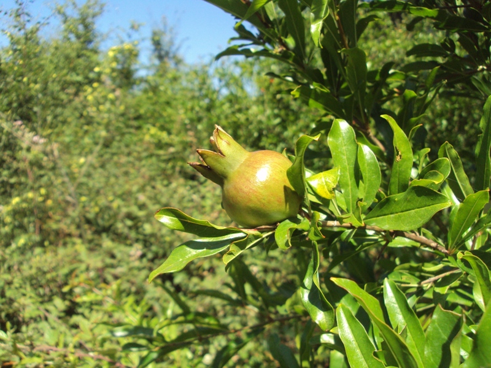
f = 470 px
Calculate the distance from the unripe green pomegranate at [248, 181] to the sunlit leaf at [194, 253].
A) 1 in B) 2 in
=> B
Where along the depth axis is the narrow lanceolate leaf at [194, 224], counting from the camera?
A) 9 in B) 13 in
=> A
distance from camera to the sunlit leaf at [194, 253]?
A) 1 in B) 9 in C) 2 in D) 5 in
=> B
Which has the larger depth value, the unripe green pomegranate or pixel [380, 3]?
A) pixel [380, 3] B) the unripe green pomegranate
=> A
